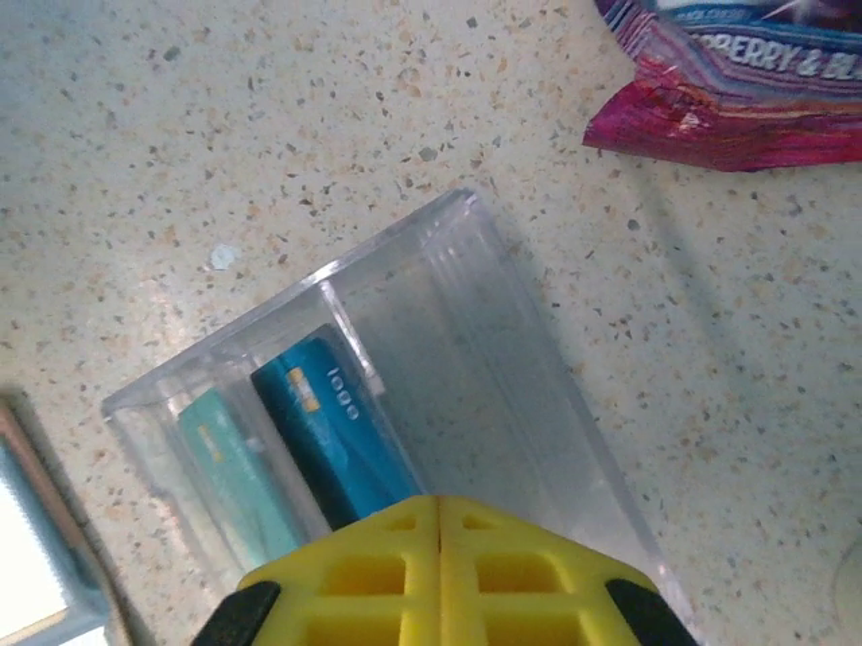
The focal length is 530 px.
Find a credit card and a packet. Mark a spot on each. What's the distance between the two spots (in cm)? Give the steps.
Credit card: at (318, 403), depth ≈ 11.7 cm
Packet: at (746, 84), depth ≈ 11.1 cm
Offset in the image plane ≈ 11.5 cm
Depth offset = 11.7 - 11.1 = 0.6 cm
Total distance = √(offset in the image plane² + depth offset²) = √(11.5² + 0.6²) = 11.5 cm
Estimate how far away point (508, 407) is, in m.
0.158
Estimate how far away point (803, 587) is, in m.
0.154
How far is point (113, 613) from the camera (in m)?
0.177
